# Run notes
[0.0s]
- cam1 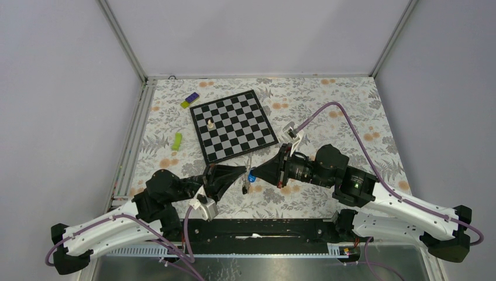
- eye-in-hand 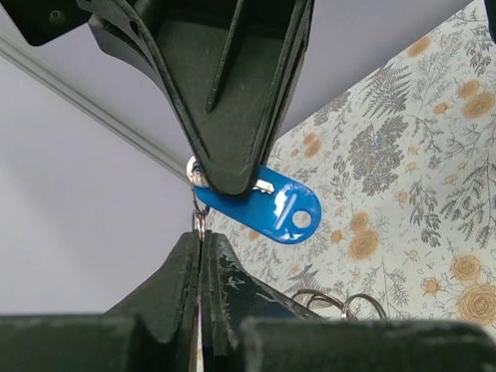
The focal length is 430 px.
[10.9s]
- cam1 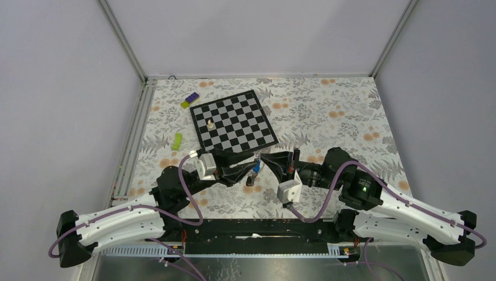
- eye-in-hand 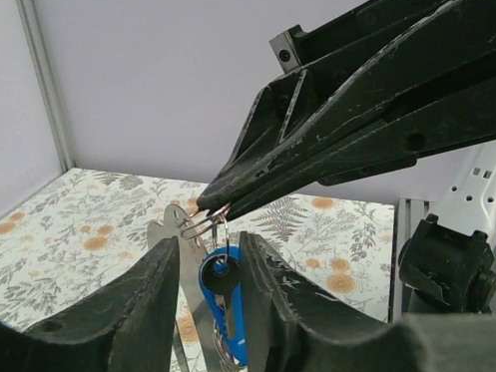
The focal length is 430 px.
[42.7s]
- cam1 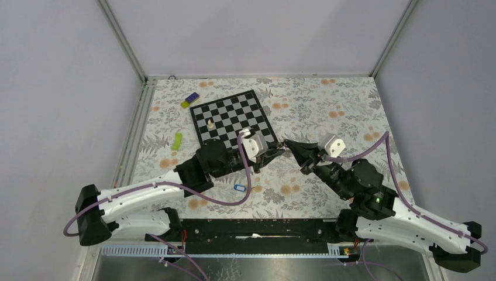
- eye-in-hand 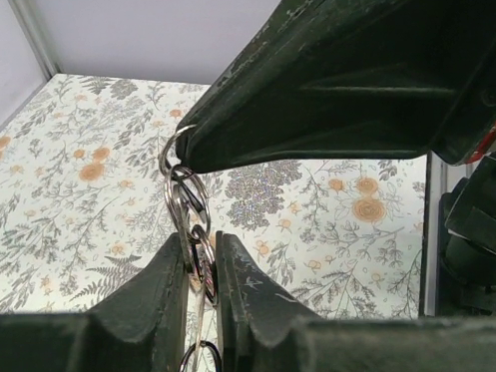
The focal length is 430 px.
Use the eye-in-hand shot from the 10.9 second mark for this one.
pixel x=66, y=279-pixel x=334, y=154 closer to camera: Pixel x=334, y=154
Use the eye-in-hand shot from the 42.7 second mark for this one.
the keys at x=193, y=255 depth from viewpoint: 12.2 centimetres
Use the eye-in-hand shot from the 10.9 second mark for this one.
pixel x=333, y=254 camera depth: 66.8 centimetres
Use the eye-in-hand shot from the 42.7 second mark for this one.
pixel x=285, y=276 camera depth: 49.2 centimetres
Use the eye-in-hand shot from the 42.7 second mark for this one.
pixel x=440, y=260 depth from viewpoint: 47.8 centimetres
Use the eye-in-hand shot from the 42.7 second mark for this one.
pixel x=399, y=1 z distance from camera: 9.9 centimetres
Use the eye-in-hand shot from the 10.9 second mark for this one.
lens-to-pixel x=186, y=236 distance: 16.1 centimetres
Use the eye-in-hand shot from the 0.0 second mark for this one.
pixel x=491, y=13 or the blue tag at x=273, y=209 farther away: Pixel x=491, y=13
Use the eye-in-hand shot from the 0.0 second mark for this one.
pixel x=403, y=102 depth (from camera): 66.6 centimetres
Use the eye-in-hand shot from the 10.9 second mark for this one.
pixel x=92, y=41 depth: 83.6 centimetres
